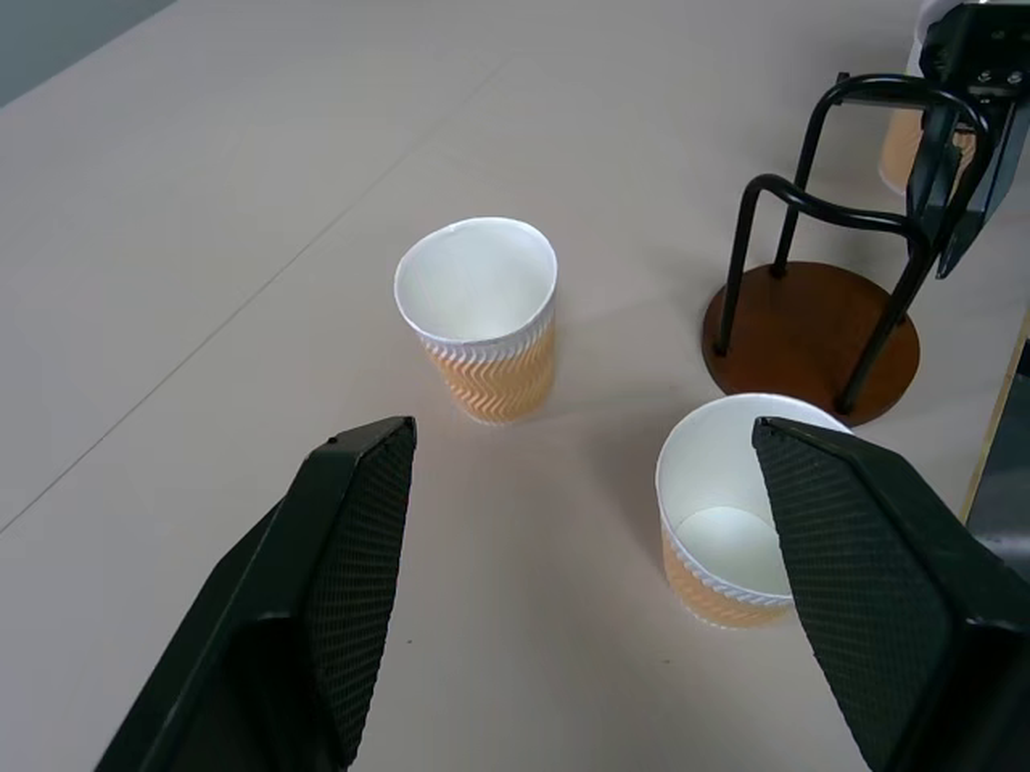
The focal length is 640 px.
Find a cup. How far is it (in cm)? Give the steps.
Position in the image: (473, 288)
Edges: (475, 219), (475, 418)
Span in the image = 418 − 219 = 199 px
Actual span ≈ 10.3 cm
Distance from the camera = focal length × actual span ÷ span in the image = 640 × 10.3 ÷ 199 = 33.1 cm
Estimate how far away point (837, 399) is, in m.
0.32
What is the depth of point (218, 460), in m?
0.36
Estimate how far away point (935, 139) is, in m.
0.25
